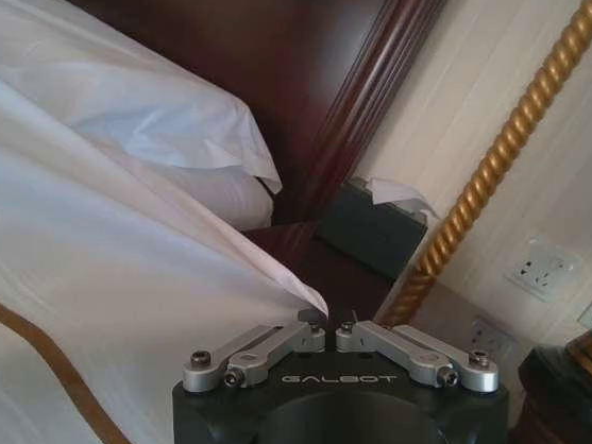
[request] how about point column 216, row 143, is it farther than 10 inches from the camera
A: Yes
B: No
[reply] A
[request] Tell me how far into the scene point column 507, row 78 sits, measured from the camera.
A: 26 inches
B: 8 inches
C: 15 inches
[reply] A
[request] Is point column 523, row 112 in excess of 10 inches from the lens?
A: No
B: Yes
[reply] B
[request] Give me the range from the camera to point column 236, row 126.
A: 26 inches
B: 45 inches
[reply] A
[request] How much distance separates the camera from point column 569, row 89?
A: 16 inches
B: 24 inches
C: 35 inches
[reply] B
[request] Where along the depth axis is point column 489, row 285, counting from the camera?
A: 27 inches
B: 54 inches
[reply] A
